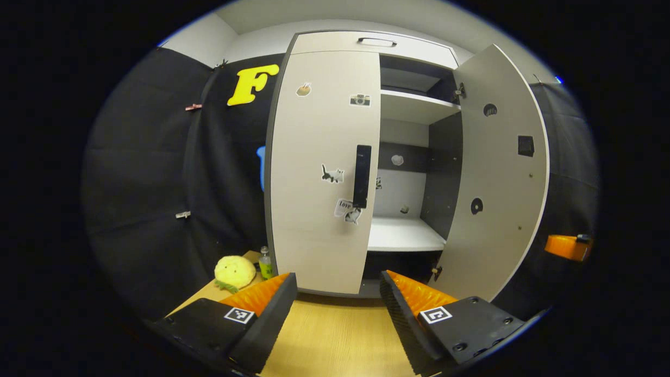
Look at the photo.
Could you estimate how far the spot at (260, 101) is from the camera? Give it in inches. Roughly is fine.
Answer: The depth is 30 in.
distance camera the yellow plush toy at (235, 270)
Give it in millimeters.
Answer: Close to 541 mm.
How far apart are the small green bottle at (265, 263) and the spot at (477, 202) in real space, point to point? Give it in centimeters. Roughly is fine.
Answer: About 72 cm.
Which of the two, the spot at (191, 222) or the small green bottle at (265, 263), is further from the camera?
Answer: It would be the spot at (191, 222).
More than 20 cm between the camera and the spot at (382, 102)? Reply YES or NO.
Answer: YES
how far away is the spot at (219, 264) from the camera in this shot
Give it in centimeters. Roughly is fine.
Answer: Estimated at 54 cm.
